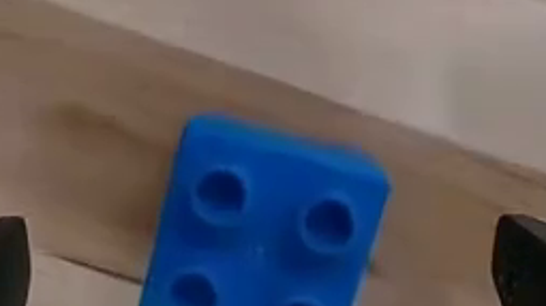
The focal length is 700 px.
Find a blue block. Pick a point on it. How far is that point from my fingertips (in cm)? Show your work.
Where the fingertips would meet: at (270, 244), depth ≈ 10.9 cm
Blue block: at (273, 206), depth ≈ 10.6 cm
Ahead = object depth − fingertip depth = 10.6 − 10.9 = -0.3 cm
Right of the fingertips ≈ 0.0 cm
Down from the fingertips ≈ -0.6 cm
Straight-line distance = √(ahead² + right² + down²) = √((-0.3)² + 0.0² + (-0.6)²) = 0.7 cm
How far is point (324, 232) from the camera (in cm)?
10.6
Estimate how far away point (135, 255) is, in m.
0.129
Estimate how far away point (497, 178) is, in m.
0.121
